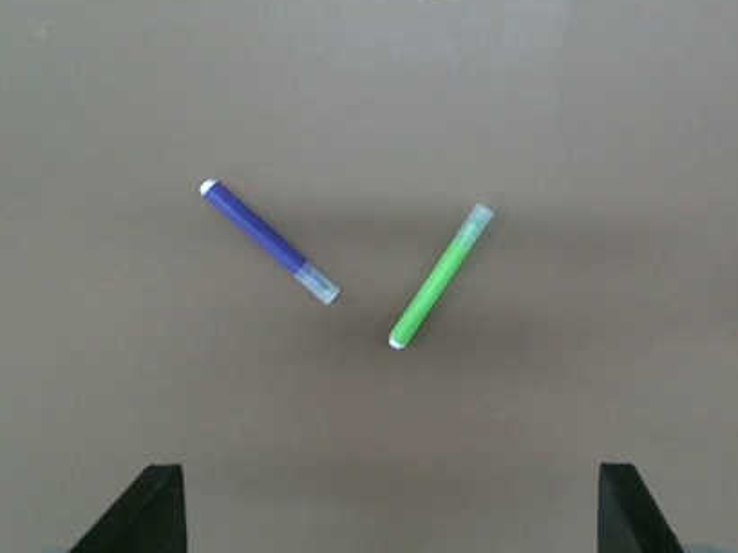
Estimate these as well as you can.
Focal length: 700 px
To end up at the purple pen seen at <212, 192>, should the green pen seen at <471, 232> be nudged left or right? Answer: left
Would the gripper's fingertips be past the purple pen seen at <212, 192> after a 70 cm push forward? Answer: yes
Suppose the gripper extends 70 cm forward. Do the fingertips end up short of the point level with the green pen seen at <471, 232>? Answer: no
